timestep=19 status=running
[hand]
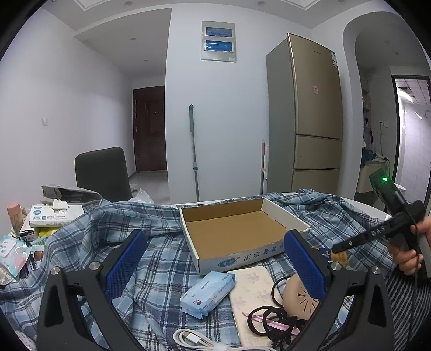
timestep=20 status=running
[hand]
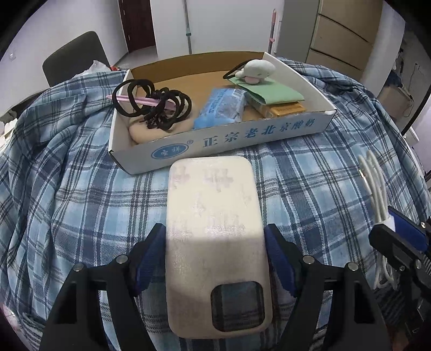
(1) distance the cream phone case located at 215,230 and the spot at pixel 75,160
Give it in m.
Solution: 0.19 m
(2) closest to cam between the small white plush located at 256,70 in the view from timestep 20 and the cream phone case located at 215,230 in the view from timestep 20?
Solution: the cream phone case
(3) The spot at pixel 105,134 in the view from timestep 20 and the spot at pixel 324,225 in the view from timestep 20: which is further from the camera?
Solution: the spot at pixel 105,134 in the view from timestep 20
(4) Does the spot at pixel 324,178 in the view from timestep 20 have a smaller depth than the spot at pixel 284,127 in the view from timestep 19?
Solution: yep
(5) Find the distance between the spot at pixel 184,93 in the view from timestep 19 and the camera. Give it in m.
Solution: 1.27 m
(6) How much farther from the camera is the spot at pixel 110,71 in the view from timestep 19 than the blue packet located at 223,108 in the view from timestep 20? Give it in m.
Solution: 1.90 m
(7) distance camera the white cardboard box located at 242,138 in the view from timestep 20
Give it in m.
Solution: 0.14 m
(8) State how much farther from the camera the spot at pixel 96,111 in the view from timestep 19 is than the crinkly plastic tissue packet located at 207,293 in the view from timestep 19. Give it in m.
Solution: 1.74 m
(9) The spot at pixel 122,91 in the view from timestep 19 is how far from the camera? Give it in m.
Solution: 2.77 m
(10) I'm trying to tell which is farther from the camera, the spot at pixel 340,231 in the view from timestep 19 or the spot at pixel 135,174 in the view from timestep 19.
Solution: the spot at pixel 135,174 in the view from timestep 19
